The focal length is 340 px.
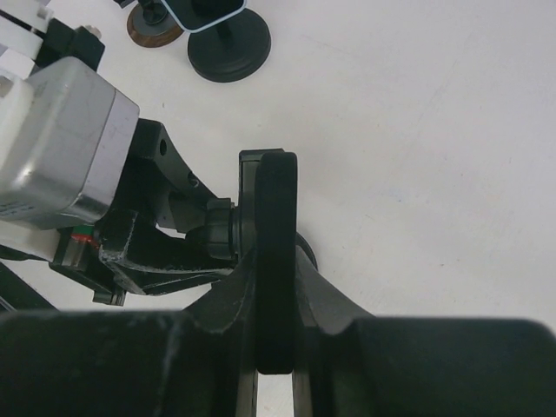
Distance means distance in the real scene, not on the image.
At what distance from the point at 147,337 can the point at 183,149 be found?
0.410 metres

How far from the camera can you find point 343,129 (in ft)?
1.301

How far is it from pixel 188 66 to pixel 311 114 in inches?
7.33

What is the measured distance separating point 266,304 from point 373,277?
0.843ft

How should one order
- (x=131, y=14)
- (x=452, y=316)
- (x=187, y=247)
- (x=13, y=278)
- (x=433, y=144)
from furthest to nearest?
(x=131, y=14) > (x=13, y=278) > (x=433, y=144) > (x=452, y=316) > (x=187, y=247)

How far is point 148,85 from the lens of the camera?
45.6 centimetres

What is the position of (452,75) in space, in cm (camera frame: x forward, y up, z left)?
(39.7, 16.3, -20.5)

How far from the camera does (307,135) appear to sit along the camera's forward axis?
0.401m

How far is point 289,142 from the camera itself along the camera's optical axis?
402 mm

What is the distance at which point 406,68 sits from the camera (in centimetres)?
40.9

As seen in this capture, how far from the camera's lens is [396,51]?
417 millimetres

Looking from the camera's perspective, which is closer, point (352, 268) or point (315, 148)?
point (352, 268)

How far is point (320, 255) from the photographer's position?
0.359 meters

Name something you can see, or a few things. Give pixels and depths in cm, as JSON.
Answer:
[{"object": "black phone", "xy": [276, 261], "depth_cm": 11.2}]

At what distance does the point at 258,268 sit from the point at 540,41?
18.70 inches

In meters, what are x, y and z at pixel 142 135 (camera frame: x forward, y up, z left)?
(0.156, 0.036, 0.063)

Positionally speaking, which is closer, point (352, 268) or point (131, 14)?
point (352, 268)

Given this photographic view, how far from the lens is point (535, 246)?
1.088ft
